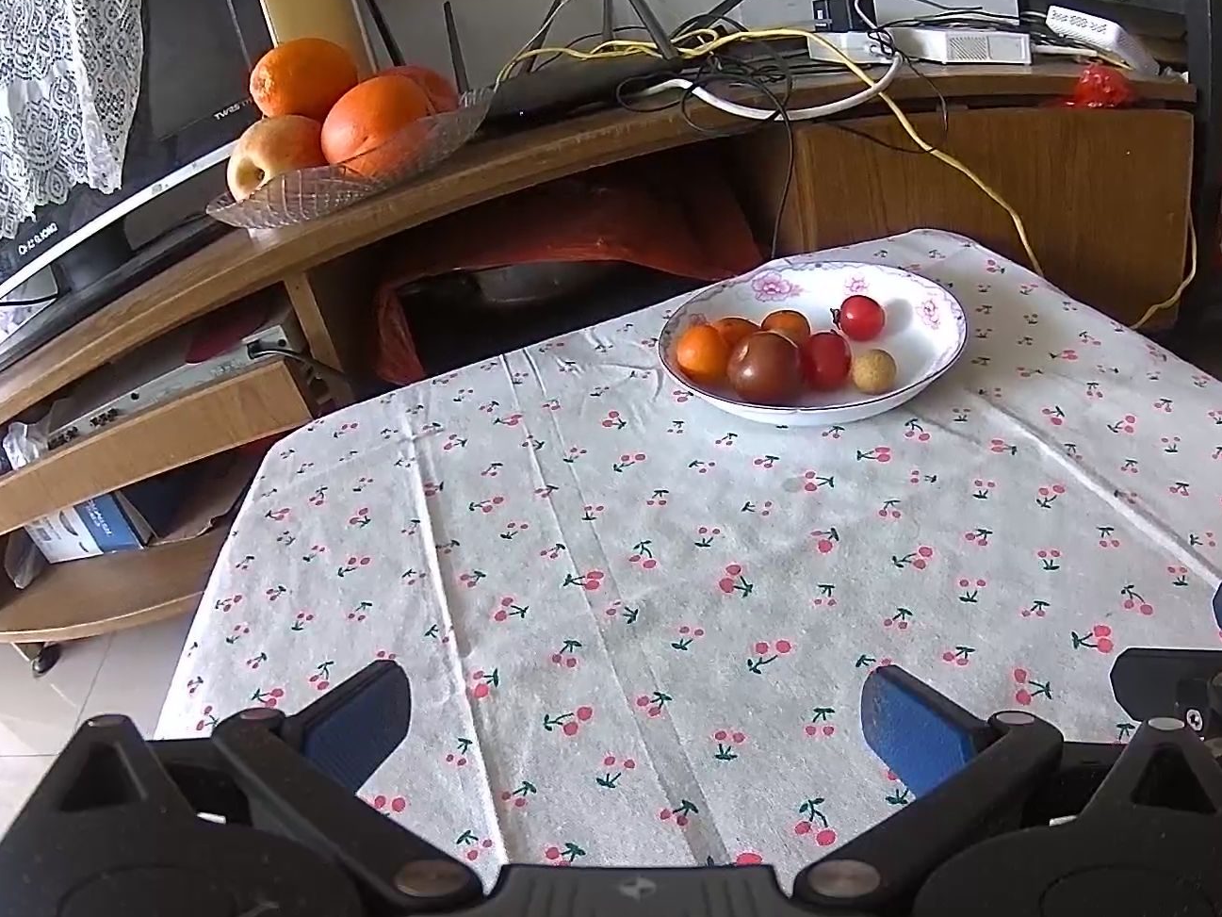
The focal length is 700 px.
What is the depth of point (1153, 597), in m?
0.228
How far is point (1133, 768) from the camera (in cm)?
6.7
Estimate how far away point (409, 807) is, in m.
0.234
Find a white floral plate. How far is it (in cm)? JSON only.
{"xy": [934, 305], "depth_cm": 38.7}
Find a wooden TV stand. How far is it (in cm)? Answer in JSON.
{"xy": [538, 155], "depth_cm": 44.4}
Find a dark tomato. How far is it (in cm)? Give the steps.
Location: (766, 367)
Edge pixels: (727, 367), (801, 367)
Span in pixels = 801 - 727 = 74 px
Real span ≈ 3.9 cm
Distance from the camera = focal length * real span / span in pixels = 700 * 3.9 / 74 = 36.9 cm
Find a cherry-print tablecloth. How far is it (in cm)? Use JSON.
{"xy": [726, 560], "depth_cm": 30.7}
